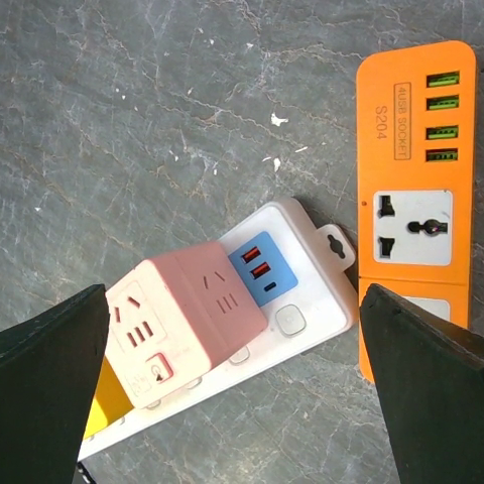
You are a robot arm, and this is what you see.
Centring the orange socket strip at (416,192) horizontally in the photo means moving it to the left.
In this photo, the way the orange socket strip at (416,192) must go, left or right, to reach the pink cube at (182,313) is left.
